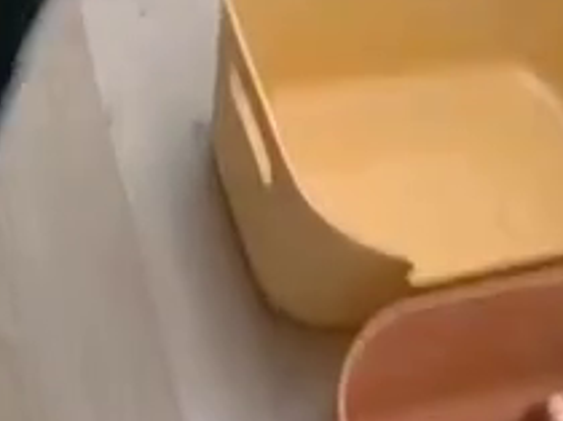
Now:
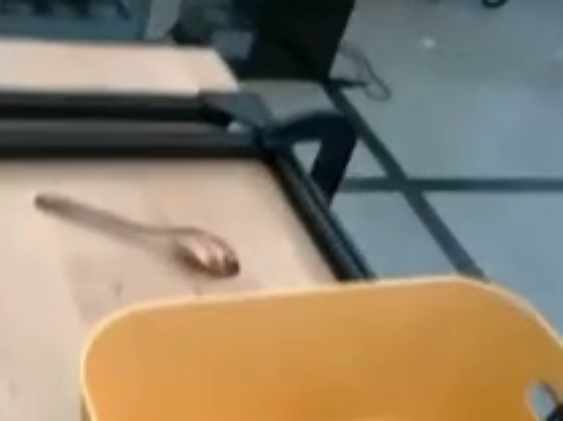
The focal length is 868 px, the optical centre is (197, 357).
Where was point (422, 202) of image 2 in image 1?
out of view
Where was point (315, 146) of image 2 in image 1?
out of view
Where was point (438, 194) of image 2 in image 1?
out of view
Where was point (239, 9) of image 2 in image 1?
out of view
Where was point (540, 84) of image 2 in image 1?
out of view
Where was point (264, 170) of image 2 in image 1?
out of view
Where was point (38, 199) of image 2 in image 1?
out of view
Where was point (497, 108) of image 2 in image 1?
out of view
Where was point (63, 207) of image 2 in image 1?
out of view
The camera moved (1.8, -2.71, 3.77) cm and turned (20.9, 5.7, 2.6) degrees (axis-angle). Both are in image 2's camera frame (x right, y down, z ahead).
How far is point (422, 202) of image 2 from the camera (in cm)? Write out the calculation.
Same point in image 1: out of view, so can't triangulate
Estimated depth ≈ 239.3 cm
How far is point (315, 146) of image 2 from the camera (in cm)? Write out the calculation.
Same point in image 1: out of view, so can't triangulate
Estimated depth ≈ 80.0 cm
